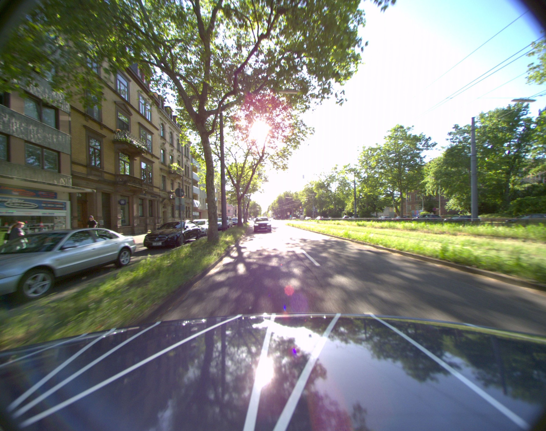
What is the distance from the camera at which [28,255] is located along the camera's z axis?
204 inches

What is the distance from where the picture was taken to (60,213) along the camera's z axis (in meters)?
12.3

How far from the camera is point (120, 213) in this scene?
17.5 meters

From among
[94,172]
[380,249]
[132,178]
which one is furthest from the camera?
[132,178]

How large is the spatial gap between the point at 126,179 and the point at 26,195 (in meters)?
7.19

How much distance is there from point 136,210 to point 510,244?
27.1 meters

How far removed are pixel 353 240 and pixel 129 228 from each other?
67.0 feet

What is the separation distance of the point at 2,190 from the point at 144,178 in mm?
12900

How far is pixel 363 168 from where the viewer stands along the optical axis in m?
43.1

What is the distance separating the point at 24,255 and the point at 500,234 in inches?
729

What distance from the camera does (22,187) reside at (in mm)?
10085

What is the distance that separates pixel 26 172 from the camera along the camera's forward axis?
10.4m

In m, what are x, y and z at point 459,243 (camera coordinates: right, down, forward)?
(8.13, 1.11, 8.40)

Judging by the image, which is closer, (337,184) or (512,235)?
(512,235)

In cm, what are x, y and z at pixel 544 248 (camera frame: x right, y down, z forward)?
(1028, 118, 728)

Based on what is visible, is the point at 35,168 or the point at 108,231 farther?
the point at 108,231

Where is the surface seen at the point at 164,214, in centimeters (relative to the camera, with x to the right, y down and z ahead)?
(-1486, -49, 2606)

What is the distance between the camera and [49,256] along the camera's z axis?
4.40m

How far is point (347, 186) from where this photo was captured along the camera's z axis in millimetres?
57185

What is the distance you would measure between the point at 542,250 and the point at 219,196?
6233 cm

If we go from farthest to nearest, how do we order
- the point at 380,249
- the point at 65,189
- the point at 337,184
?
the point at 337,184 → the point at 65,189 → the point at 380,249

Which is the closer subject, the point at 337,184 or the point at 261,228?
the point at 261,228

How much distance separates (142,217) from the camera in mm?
21300
